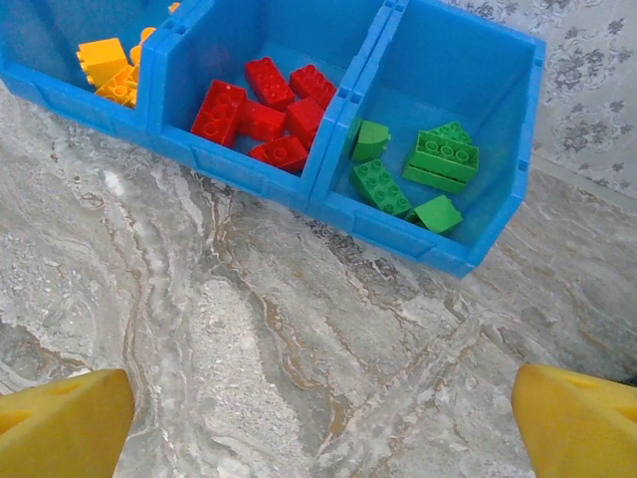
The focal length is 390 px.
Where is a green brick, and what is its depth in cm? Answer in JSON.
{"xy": [439, 154], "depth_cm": 38.9}
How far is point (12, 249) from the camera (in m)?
0.327
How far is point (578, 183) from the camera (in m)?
0.465
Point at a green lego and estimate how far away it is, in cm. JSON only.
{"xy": [370, 178], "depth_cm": 38.1}
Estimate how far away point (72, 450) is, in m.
0.073
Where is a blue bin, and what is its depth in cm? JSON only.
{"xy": [443, 65], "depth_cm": 41.3}
